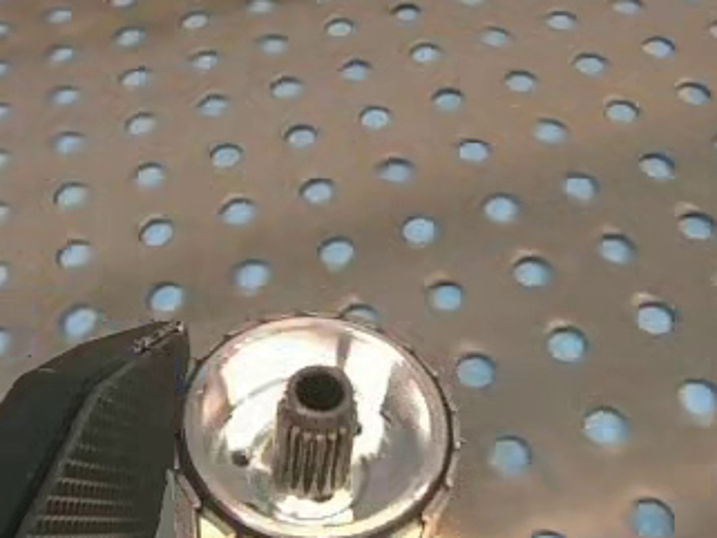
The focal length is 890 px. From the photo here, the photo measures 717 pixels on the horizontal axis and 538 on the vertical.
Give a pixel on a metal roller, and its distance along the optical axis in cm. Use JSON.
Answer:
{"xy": [313, 467], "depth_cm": 10.5}

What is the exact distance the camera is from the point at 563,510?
134mm

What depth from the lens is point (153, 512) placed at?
3.58 inches

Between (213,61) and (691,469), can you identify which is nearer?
(691,469)

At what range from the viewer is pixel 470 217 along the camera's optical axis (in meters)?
0.169

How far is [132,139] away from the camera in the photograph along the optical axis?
7.49 inches

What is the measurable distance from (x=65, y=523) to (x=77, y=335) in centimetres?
8.6

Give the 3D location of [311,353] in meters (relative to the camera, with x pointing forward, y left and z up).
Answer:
(0.116, 0.006, -0.011)

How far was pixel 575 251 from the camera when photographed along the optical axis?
0.162m

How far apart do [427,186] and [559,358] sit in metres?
0.045

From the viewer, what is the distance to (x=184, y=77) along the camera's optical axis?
20.1 cm

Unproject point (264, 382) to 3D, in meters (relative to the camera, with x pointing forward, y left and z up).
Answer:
(0.105, 0.011, -0.013)

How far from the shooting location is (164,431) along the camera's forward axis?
0.313 feet

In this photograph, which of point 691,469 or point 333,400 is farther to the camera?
point 691,469

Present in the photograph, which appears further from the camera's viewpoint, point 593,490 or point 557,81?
point 557,81

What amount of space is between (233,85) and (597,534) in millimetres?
122

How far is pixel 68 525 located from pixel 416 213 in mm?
112

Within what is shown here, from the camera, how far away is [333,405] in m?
0.100
